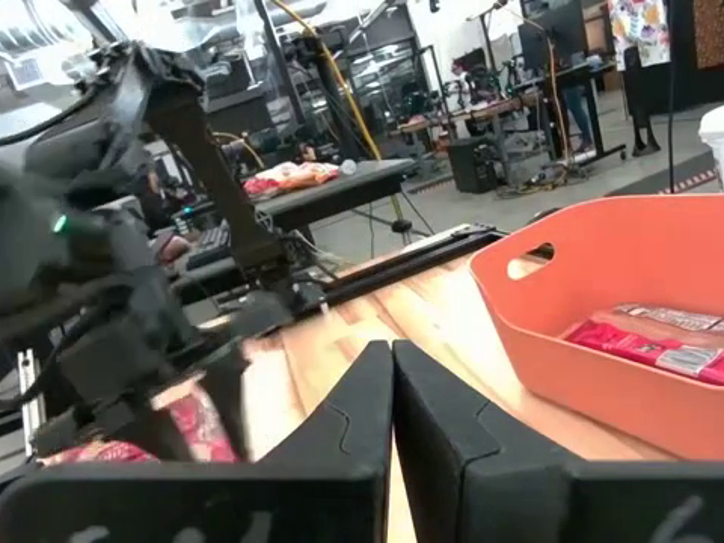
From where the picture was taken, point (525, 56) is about 3993 mm away.
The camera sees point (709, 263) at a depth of 408 mm.
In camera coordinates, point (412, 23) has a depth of 4560 mm.
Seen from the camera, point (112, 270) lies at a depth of 296 mm.
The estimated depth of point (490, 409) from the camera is 73 mm.
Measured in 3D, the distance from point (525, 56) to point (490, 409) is 4493 mm.
